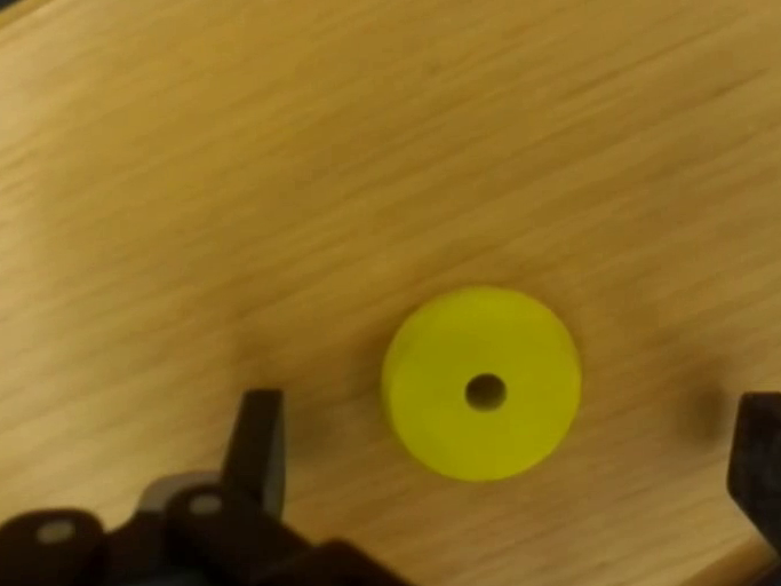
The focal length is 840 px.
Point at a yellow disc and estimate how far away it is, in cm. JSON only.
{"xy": [476, 356], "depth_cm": 14.7}
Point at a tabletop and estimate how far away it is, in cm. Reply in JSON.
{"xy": [533, 94], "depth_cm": 14.8}
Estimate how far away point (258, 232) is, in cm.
15.4
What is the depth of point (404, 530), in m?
0.172
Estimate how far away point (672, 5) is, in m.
0.145
